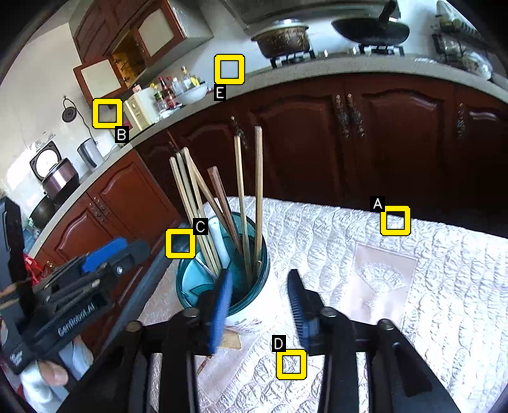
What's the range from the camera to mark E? roughly 949mm
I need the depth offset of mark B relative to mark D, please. roughly 915mm
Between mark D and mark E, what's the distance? roughly 1411mm
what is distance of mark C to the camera roughly 225mm
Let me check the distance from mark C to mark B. roughly 1806mm
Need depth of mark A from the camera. roughly 235mm
